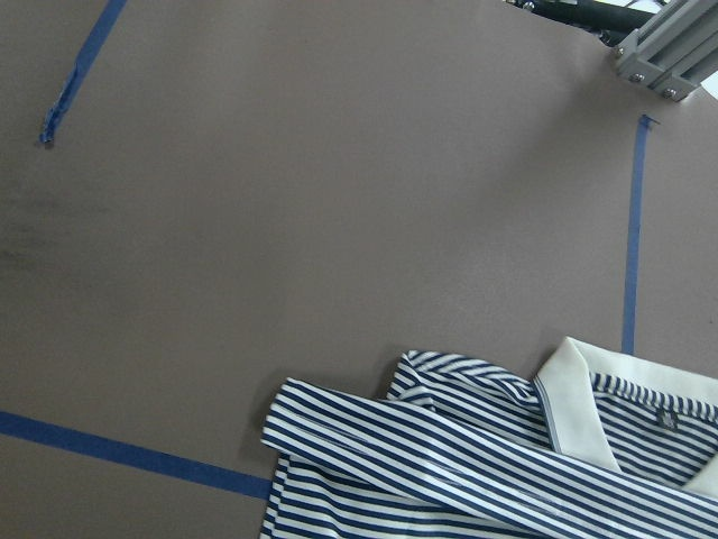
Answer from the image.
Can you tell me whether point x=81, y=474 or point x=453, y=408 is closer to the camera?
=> point x=81, y=474
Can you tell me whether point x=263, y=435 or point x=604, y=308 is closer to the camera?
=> point x=263, y=435
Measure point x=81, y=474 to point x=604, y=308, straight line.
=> 13.3 inches
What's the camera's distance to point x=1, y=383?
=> 10.2 inches
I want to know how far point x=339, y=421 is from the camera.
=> 11.4 inches
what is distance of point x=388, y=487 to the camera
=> 11.1 inches
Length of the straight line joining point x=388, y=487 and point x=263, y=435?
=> 2.9 inches
